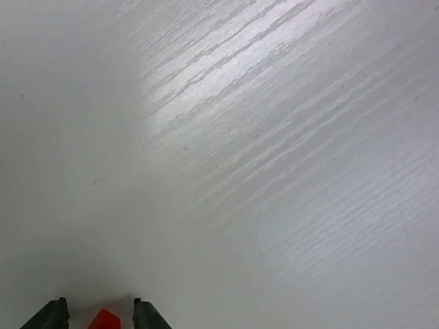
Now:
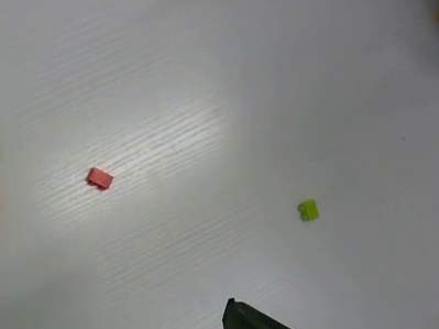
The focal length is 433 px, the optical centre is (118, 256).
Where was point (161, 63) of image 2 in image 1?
[431, 130]
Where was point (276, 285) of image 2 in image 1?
out of view
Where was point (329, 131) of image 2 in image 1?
out of view
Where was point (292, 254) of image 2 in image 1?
out of view
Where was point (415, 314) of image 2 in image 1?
out of view
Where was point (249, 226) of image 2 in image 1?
out of view
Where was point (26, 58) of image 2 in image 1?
[129, 202]
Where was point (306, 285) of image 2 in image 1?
out of view
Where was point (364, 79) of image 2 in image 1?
out of view
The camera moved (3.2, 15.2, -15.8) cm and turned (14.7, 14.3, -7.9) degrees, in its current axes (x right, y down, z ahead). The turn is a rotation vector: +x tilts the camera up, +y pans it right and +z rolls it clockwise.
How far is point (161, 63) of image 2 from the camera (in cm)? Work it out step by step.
Match in image 1: (431, 130)
Lens distortion: too large to triangulate
Estimated depth ~ 31.6 cm
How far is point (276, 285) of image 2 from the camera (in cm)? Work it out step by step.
Match in image 1: out of view, so can't triangulate
Estimated depth ~ 35.8 cm
